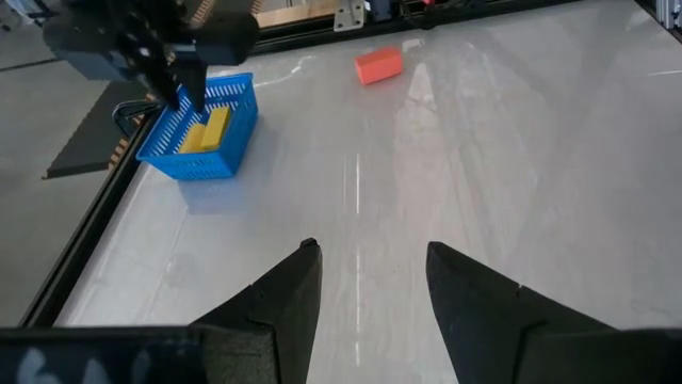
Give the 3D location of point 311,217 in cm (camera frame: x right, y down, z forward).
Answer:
(-3.5, 2.4, 37.2)

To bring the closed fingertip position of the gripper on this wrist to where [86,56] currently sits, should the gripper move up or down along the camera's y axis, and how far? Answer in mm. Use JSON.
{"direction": "up", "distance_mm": 119}

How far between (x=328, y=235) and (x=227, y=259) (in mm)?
110

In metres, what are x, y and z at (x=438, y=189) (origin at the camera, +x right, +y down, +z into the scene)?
(0.099, -0.006, 0.361)

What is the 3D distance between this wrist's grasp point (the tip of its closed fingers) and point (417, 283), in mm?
211

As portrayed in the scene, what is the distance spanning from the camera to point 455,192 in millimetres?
355

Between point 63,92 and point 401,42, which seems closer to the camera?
point 401,42

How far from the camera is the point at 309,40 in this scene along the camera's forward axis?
586 mm

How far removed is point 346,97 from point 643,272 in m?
0.37

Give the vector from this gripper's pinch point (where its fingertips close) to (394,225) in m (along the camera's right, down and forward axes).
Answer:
(0.041, 0.011, 0.236)

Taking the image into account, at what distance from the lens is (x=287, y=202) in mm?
392

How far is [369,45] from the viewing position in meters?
0.56

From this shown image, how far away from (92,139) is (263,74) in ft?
6.75

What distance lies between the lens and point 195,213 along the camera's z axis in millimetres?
409

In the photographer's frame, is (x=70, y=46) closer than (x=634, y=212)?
Yes

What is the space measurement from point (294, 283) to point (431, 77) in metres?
0.46

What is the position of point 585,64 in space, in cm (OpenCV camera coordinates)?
(30.5, -16.5, 43.1)

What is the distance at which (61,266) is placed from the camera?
15.21 inches

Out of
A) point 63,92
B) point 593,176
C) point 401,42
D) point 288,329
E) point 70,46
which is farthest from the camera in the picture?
point 63,92

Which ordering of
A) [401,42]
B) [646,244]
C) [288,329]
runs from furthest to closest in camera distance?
1. [401,42]
2. [646,244]
3. [288,329]

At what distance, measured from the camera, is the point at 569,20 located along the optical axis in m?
0.49

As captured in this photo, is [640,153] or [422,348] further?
[640,153]

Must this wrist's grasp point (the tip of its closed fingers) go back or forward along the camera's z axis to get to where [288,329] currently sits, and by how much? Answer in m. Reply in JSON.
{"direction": "back", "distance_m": 0.044}

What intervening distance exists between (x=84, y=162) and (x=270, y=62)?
6.273 feet

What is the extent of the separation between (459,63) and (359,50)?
0.16 meters

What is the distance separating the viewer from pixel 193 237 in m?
0.39

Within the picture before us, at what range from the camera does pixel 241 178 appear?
43.0 centimetres
